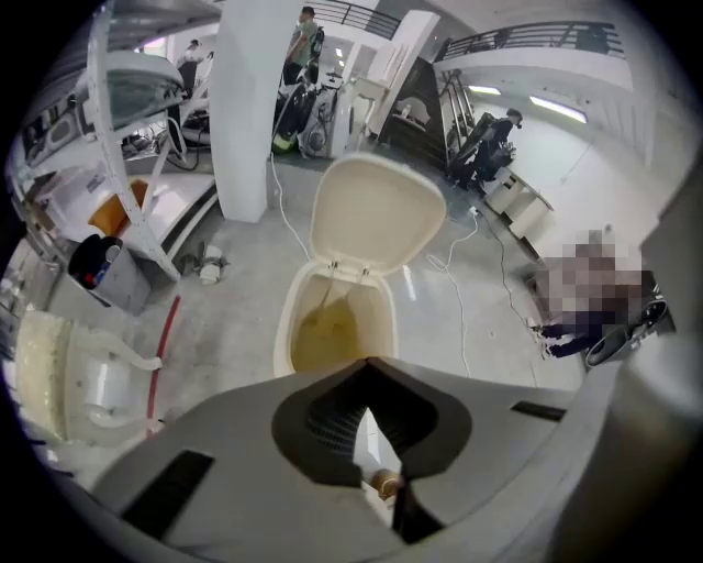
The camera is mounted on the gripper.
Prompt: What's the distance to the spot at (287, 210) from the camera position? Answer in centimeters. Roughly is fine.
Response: 89 cm.

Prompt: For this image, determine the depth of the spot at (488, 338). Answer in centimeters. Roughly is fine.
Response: 93 cm.

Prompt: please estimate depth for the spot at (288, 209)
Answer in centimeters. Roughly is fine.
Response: 89 cm.

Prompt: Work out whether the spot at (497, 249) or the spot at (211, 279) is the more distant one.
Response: The spot at (497, 249).

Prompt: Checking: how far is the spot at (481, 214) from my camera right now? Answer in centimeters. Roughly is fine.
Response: 148 cm.

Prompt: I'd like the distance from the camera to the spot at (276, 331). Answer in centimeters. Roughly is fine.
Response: 55 cm.

